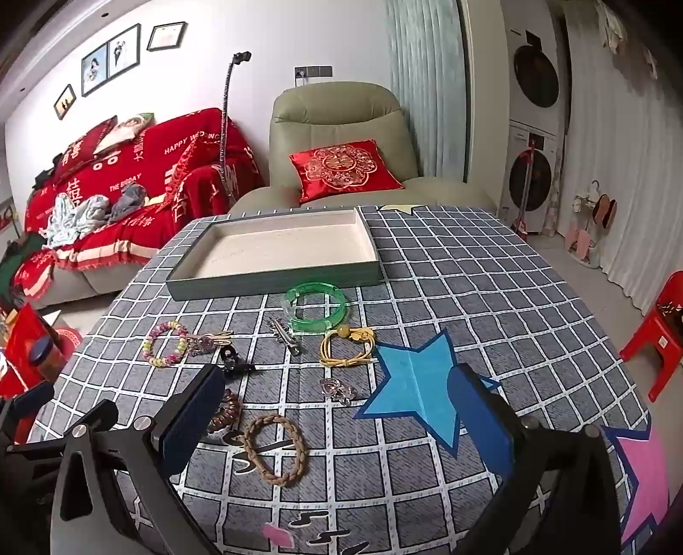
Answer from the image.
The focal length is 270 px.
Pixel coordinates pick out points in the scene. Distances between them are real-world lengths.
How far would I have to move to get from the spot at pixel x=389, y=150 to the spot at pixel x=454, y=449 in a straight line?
The distance separating the spot at pixel x=389, y=150 and the spot at pixel x=454, y=449 is roughly 136.9 cm.
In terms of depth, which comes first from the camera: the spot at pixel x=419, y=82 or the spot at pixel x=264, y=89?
Between the spot at pixel x=419, y=82 and the spot at pixel x=264, y=89, the one that comes first in depth is the spot at pixel x=419, y=82.
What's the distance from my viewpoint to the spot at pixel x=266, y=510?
The spot at pixel x=266, y=510 appears at a camera distance of 12.2 cm.
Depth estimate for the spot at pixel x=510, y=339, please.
The estimated depth of the spot at pixel x=510, y=339 from the camera is 24.3 cm.
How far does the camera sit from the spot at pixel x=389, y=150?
The distance from the camera to the spot at pixel x=389, y=150 is 125.7 cm.
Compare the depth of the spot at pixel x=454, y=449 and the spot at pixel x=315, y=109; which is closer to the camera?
Of the spot at pixel x=454, y=449 and the spot at pixel x=315, y=109, the shallower in depth is the spot at pixel x=454, y=449.
